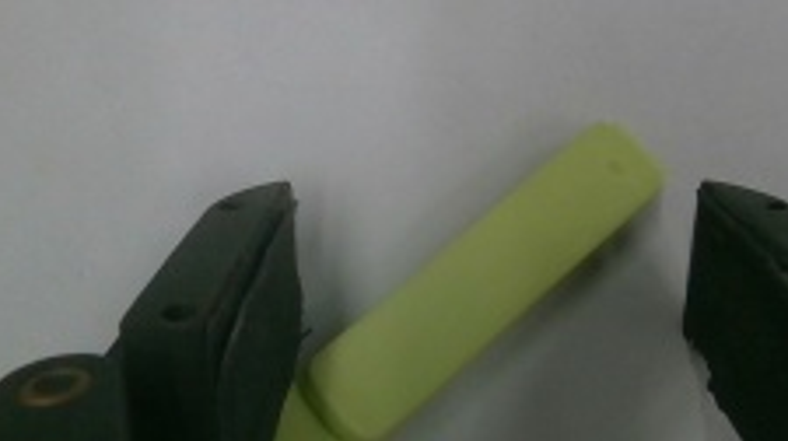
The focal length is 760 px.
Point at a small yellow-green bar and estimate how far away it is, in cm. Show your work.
Pixel: (485, 288)
Edges: (415, 276), (481, 352)
Apparent size = √((481 − 415)² + (352 − 276)²) = 101 px
Real size ≈ 1.3 cm
Depth = focal length × real size ÷ apparent size = 760 × 1.3 ÷ 101 = 9.8 cm
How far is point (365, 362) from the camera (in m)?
0.095
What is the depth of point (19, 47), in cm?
11.8
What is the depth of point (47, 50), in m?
0.118
